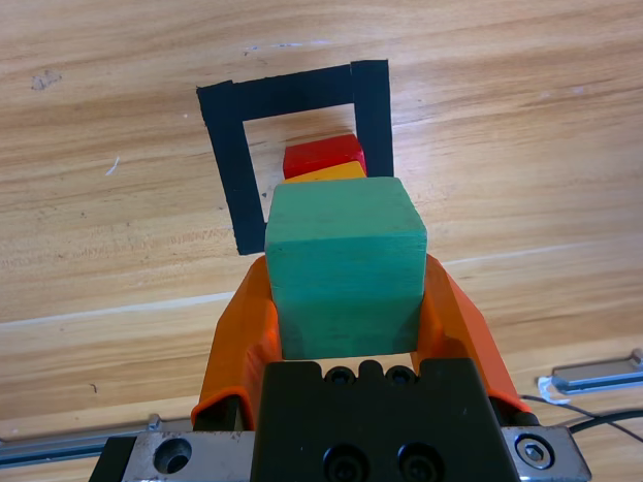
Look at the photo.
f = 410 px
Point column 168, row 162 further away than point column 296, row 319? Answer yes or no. yes
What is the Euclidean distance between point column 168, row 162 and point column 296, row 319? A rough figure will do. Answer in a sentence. Measured in 3D, the distance from point column 168, row 162 to point column 296, row 319 is 16 centimeters.
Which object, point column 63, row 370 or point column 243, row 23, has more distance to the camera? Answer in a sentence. When point column 63, row 370 and point column 243, row 23 are compared by camera distance, the farther is point column 63, row 370.
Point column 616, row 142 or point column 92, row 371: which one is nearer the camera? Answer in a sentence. Between point column 616, row 142 and point column 92, row 371, the one that comes first in depth is point column 616, row 142.
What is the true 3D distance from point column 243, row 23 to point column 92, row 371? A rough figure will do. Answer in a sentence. The segment joining point column 243, row 23 and point column 92, row 371 has a length of 27 centimeters.
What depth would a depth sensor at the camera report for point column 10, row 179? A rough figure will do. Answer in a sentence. The range from the camera to point column 10, row 179 is 23 centimeters.
